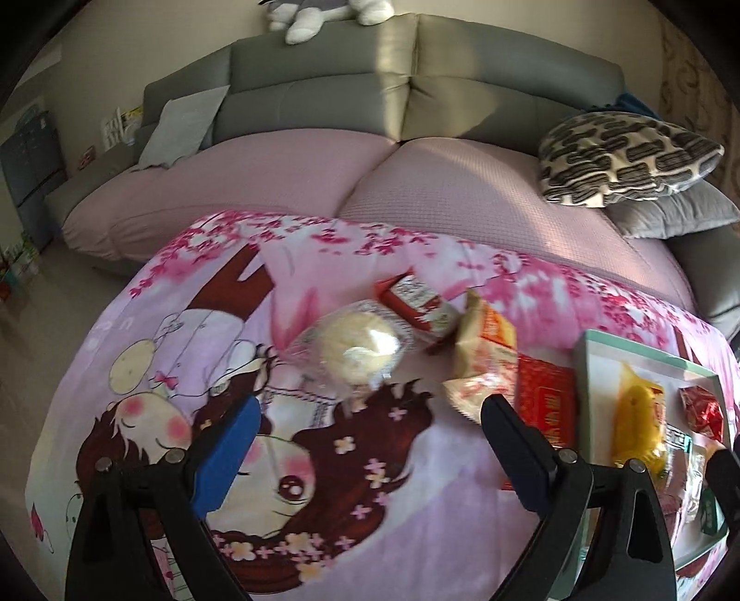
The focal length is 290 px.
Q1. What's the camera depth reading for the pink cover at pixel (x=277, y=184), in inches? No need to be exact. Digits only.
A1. 19

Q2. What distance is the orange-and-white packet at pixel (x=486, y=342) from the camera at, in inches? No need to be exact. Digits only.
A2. 8

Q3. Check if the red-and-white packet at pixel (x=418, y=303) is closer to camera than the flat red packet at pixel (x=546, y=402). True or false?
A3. False

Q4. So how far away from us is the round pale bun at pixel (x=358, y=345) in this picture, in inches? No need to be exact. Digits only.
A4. 7

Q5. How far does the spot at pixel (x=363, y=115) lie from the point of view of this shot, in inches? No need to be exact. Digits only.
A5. 28

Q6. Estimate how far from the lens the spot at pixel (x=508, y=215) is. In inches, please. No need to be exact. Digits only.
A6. 14

